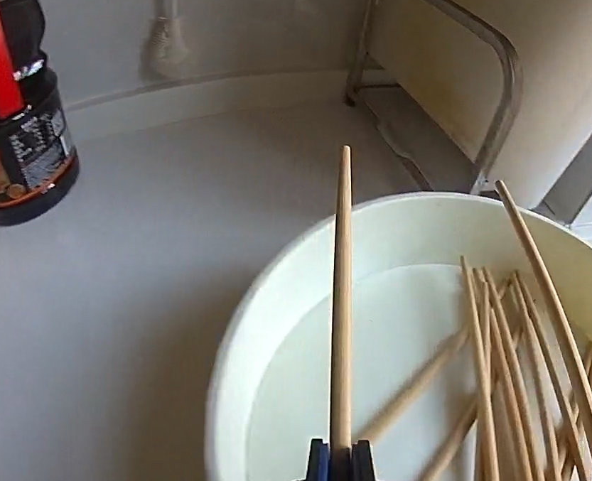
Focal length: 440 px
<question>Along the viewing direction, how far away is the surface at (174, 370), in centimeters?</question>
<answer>25.2 cm.</answer>
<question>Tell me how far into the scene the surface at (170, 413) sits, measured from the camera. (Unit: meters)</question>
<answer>I'd estimate 0.233 m.</answer>
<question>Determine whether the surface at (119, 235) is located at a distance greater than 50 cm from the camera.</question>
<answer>No</answer>
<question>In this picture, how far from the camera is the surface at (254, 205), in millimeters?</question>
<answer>It's roughly 352 mm from the lens.</answer>
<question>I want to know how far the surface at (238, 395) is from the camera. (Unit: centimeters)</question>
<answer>18.7 cm, roughly.</answer>
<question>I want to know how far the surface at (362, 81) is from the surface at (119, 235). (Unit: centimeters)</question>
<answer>They're about 29.7 cm apart.</answer>
